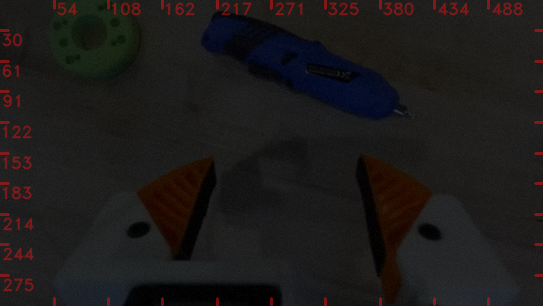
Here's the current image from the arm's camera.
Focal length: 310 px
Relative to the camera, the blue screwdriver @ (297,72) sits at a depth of 0.300 metres.
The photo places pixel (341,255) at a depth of 0.330 metres.
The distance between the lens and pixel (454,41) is 0.338 metres.
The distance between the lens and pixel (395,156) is 0.333 metres.
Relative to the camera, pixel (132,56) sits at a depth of 0.337 metres.
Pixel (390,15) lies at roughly 0.340 metres from the camera.
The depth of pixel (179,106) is 0.340 metres.
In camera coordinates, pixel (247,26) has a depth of 0.306 metres.
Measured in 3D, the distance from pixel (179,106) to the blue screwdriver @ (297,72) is 0.135 metres.
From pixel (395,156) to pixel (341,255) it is 0.120 metres.
